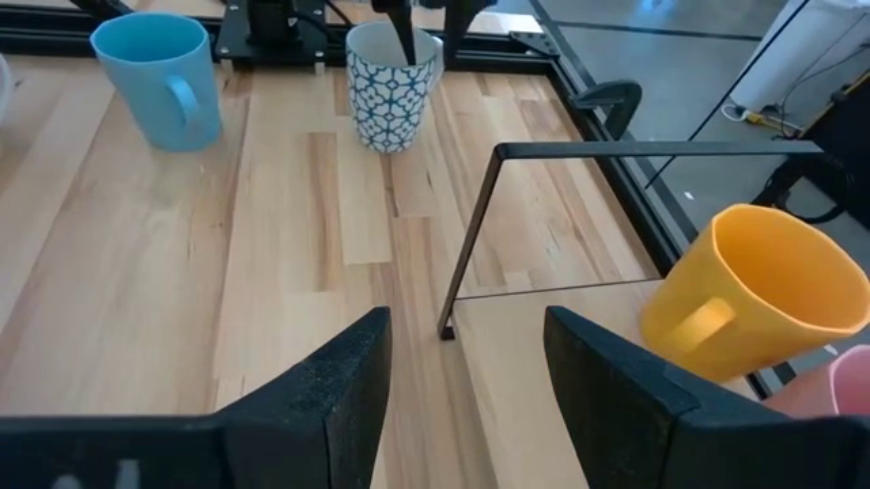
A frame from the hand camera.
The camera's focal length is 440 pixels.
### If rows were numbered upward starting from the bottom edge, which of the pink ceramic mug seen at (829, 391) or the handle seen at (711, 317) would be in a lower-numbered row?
the pink ceramic mug

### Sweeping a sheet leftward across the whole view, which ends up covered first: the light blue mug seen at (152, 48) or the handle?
the handle

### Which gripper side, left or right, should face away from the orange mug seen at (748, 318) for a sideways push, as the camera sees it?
left

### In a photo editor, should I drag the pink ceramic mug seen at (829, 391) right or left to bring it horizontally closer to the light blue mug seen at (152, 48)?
left

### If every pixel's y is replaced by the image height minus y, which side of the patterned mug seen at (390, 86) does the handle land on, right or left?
right

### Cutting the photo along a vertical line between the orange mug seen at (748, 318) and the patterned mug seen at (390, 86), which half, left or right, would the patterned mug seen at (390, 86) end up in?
left

